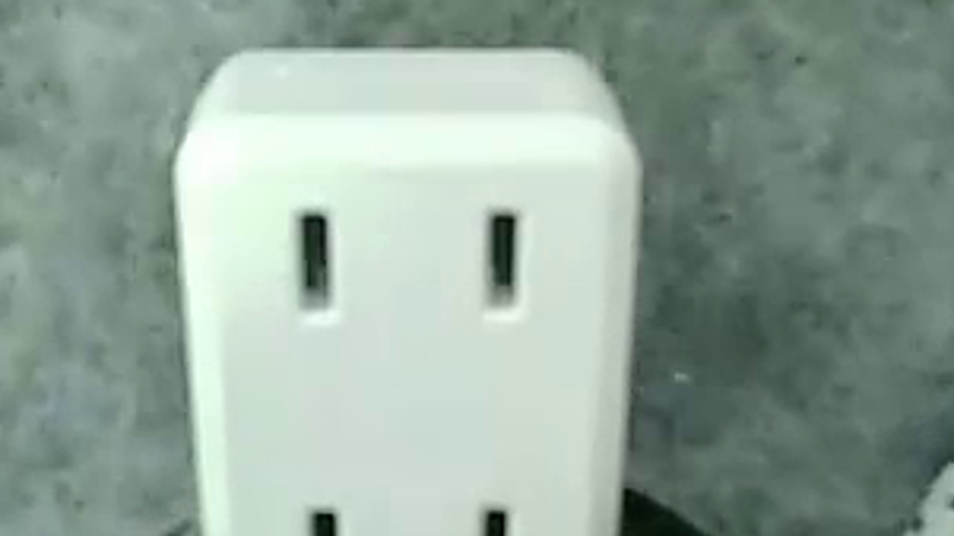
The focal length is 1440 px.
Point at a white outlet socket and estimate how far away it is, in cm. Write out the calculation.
Location: (413, 350)
Edges: (191, 407), (625, 407)
Size in the image = 625 - 191 = 434 px
True size: about 3.1 cm
Depth = focal length * true size / size in the image = 1440 * 3.1 / 434 = 10.3 cm
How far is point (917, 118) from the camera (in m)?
0.128
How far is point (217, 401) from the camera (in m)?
0.101
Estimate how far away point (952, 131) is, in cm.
12.8
